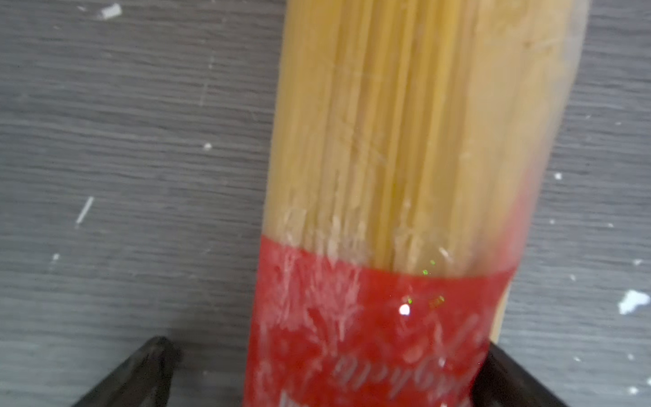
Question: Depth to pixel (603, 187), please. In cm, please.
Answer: ~9.8 centimeters

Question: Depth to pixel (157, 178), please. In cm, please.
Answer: ~8.4 centimeters

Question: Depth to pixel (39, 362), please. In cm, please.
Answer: ~8.7 centimeters

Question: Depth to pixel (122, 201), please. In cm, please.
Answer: ~8.4 centimeters

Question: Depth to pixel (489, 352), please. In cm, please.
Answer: ~8.1 centimeters

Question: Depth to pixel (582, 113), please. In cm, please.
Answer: ~9.4 centimeters

